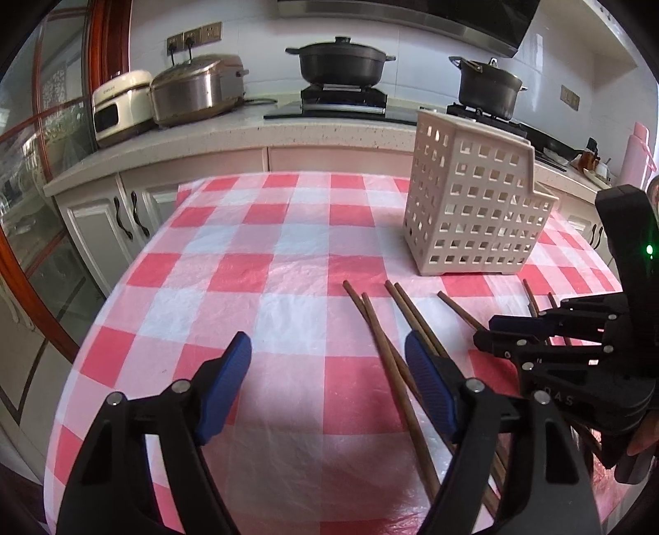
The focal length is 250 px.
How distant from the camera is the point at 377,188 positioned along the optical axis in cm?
39.4

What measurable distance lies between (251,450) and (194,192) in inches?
16.39

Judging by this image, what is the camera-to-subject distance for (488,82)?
452mm

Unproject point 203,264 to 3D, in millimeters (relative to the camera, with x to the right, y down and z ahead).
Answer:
(-132, -6, 246)

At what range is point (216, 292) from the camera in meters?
0.22

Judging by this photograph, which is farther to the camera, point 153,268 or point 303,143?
point 303,143

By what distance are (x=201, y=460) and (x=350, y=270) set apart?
0.21m

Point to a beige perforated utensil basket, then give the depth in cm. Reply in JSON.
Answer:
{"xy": [473, 206], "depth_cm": 18.3}

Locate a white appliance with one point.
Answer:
[119, 107]

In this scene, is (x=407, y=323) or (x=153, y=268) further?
(x=153, y=268)

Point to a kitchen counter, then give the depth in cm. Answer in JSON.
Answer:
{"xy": [255, 132], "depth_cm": 37.5}

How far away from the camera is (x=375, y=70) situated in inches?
19.40

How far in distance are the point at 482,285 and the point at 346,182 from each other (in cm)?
27.3

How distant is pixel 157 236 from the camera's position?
0.947 feet

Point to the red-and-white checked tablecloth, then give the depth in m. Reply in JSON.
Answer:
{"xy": [263, 272], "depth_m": 0.238}

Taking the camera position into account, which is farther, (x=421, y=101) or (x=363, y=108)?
(x=421, y=101)

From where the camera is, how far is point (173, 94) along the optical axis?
1.494ft

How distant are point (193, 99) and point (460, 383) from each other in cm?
75.9

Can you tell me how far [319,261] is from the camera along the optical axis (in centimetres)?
25.2

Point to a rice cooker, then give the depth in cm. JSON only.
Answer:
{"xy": [193, 89], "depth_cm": 46.6}

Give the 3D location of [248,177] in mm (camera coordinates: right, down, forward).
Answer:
(-146, -171, 428)

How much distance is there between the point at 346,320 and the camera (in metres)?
0.20
